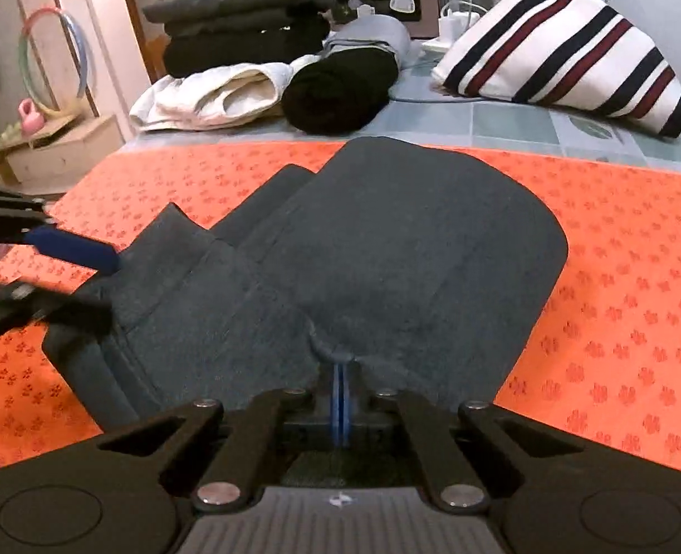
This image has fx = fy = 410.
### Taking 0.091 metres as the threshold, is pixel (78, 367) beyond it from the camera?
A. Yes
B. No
A

